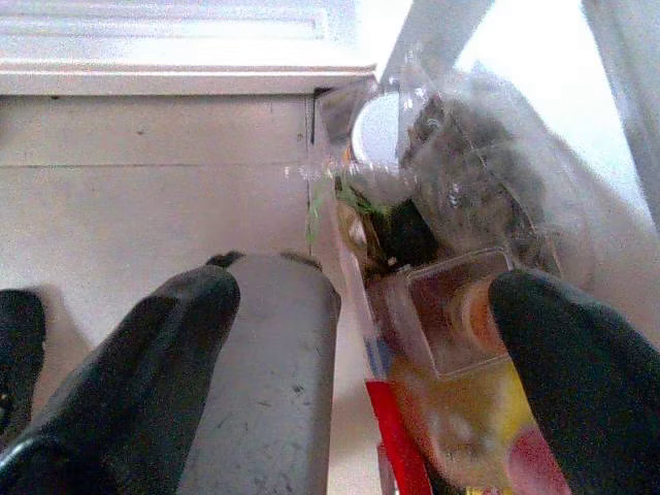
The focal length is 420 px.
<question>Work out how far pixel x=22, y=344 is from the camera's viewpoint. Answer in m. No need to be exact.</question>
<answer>0.48 m</answer>
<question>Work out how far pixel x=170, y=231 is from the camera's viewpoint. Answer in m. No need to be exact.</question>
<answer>0.52 m</answer>
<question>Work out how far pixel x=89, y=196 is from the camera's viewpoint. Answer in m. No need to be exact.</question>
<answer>0.51 m</answer>
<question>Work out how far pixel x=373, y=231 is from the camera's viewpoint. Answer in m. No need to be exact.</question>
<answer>0.36 m</answer>
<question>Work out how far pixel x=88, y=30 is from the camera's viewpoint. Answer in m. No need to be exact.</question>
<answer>0.46 m</answer>
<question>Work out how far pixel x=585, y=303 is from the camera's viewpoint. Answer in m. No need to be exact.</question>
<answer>0.08 m</answer>
